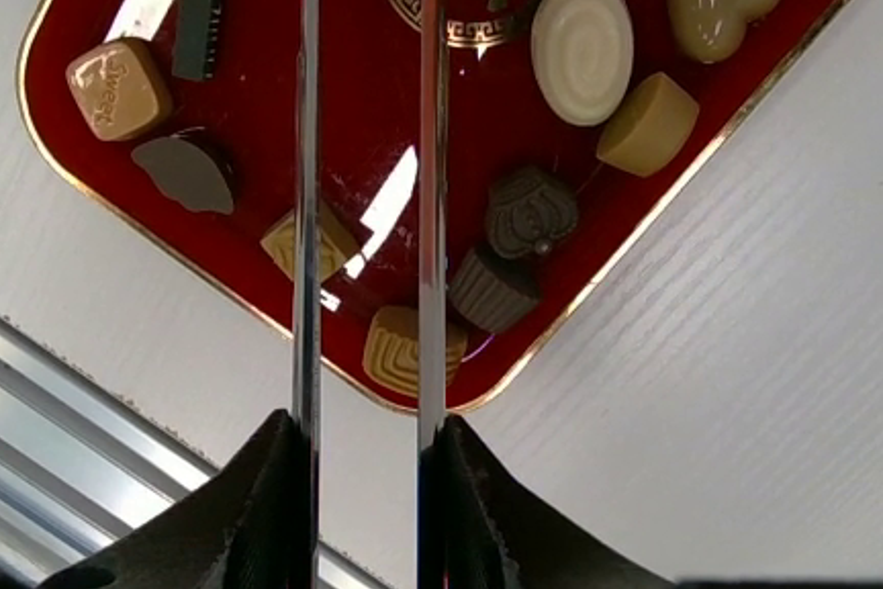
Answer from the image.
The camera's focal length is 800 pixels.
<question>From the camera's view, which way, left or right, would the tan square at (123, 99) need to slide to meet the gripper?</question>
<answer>Right.</answer>
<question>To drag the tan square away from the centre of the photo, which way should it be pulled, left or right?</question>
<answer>Left.</answer>
